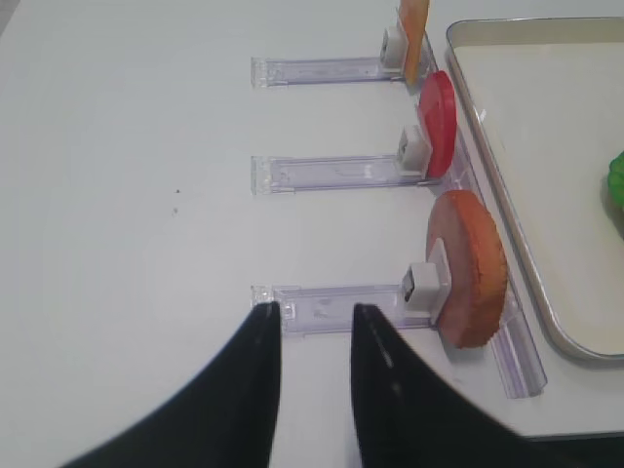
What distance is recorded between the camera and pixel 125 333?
328 mm

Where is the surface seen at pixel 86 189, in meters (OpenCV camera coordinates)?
(-0.189, -0.019, 0.402)

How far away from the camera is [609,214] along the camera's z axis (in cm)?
38.7

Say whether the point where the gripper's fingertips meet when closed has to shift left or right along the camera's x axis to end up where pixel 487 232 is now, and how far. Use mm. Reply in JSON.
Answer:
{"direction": "right", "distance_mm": 95}

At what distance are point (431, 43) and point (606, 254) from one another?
0.923 ft

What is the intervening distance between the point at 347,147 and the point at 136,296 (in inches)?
8.50

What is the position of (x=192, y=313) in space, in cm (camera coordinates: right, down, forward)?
(-8.5, 7.1, 33.7)

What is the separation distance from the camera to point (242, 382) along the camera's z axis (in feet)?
0.263

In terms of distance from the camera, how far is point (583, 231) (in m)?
0.379

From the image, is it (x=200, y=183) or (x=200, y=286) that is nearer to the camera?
(x=200, y=286)

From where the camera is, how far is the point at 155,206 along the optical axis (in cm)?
39.2

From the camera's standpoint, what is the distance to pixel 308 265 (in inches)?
14.17

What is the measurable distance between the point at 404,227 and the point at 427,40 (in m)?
0.211

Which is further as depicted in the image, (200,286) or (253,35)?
(253,35)

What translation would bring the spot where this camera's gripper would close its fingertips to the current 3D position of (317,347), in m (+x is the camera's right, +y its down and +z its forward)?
(0.002, 0.063, 0.202)

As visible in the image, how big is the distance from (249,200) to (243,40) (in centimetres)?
22.1

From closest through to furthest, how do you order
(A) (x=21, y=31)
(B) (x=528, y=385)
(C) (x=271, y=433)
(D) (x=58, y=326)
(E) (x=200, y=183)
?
1. (C) (x=271, y=433)
2. (B) (x=528, y=385)
3. (D) (x=58, y=326)
4. (E) (x=200, y=183)
5. (A) (x=21, y=31)

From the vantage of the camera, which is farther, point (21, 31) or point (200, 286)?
point (21, 31)

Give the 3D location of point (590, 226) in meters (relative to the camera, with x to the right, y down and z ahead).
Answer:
(0.219, 0.011, 0.382)

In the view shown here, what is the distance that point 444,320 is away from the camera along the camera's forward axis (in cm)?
30.8

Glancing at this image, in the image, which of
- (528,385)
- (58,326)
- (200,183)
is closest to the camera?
(528,385)

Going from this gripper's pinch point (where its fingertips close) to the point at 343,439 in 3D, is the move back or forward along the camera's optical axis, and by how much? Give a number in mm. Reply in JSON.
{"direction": "forward", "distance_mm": 170}

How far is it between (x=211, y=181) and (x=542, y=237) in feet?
0.893

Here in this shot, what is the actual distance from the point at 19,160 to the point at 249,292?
0.245 meters

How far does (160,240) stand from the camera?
0.373 meters

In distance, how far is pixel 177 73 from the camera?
1.610 ft

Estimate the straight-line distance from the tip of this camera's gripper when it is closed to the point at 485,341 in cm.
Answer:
19.3
